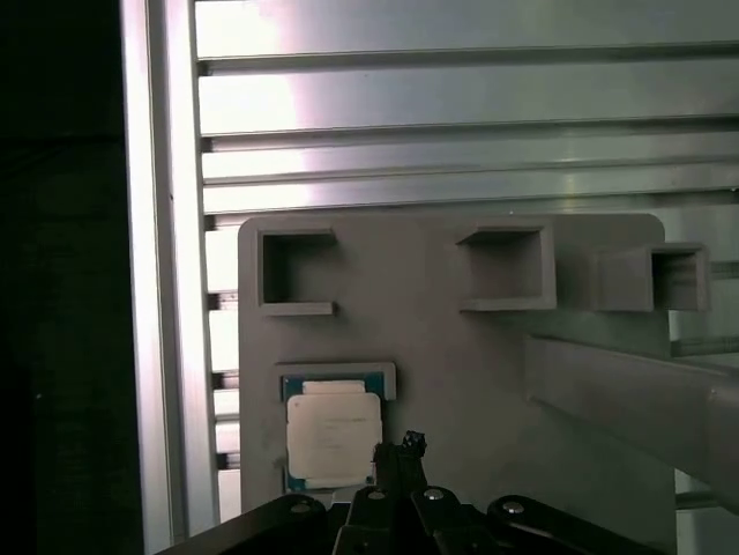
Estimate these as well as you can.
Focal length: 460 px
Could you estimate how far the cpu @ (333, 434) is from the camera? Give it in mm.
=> It's roughly 209 mm from the lens.
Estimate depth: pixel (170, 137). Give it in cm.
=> It's about 23.3 cm away.
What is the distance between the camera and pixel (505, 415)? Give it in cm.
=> It's 22.8 cm away.
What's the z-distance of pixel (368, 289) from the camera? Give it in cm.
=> 22.8 cm.
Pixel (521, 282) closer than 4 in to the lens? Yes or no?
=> No.
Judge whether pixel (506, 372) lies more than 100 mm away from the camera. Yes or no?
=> Yes.
